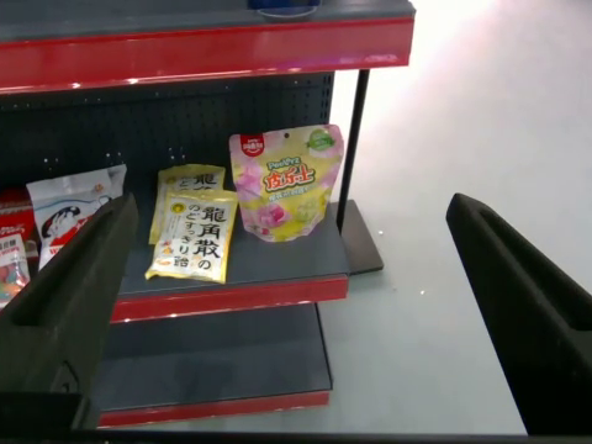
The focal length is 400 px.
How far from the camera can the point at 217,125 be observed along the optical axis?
0.77m

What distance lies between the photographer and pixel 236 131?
78.9cm

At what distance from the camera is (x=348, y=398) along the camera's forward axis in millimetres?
1049

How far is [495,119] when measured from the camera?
1.81 meters

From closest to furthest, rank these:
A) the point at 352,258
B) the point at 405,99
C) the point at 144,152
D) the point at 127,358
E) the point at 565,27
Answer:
the point at 144,152 < the point at 127,358 < the point at 352,258 < the point at 405,99 < the point at 565,27

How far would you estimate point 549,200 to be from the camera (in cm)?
158.6

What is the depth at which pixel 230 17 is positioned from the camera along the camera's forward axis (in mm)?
332

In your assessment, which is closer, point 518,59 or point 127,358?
point 127,358

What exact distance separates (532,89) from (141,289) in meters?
1.99

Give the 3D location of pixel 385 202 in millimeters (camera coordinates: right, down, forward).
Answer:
(320, -67, 1496)

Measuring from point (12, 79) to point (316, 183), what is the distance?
432 mm

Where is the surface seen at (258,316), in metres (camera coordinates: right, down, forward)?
(-0.100, 0.253, 1.072)

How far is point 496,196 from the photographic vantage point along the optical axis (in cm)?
156.4

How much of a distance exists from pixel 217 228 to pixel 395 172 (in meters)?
1.04

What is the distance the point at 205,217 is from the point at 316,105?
301 millimetres

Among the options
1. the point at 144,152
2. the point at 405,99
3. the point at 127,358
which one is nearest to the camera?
the point at 144,152

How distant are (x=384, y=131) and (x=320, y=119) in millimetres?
973

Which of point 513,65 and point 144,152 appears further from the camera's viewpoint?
point 513,65

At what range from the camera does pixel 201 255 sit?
66.9 centimetres

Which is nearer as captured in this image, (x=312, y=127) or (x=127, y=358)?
(x=312, y=127)

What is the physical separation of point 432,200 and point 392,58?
1.23 metres

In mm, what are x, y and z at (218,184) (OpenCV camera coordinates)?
(-149, -71, 773)

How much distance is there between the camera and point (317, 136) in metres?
0.61
